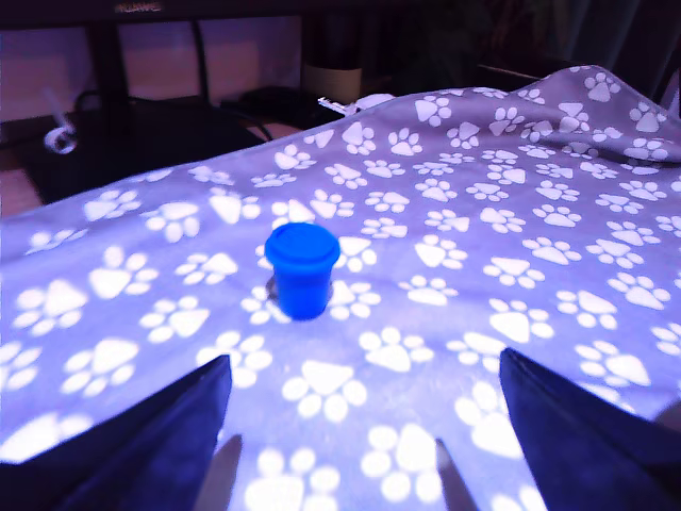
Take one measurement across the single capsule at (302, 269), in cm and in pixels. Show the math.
Physical size: about 4.9 cm
Edges: (302, 223), (302, 319)
Apparent size = 319 - 223 = 96 px
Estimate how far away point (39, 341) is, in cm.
22.1
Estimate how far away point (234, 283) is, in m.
0.264
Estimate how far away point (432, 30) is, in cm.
54.6
